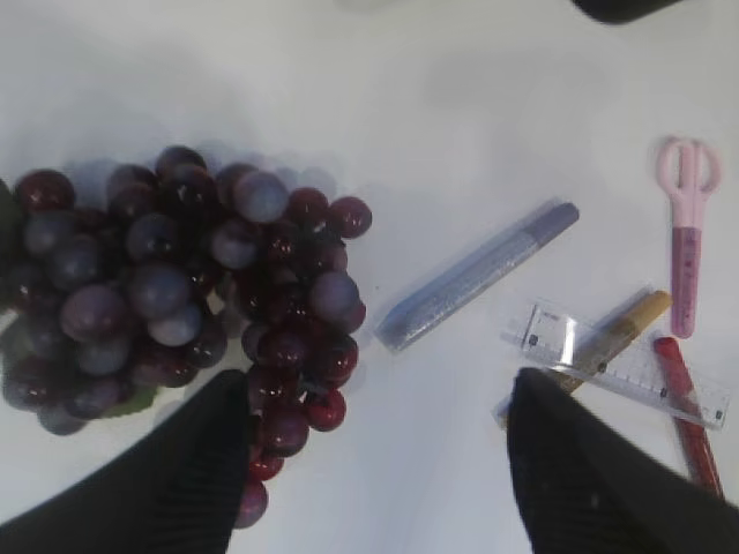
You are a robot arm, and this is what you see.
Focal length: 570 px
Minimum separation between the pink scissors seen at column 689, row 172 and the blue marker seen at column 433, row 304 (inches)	2.9
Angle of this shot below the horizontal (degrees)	66
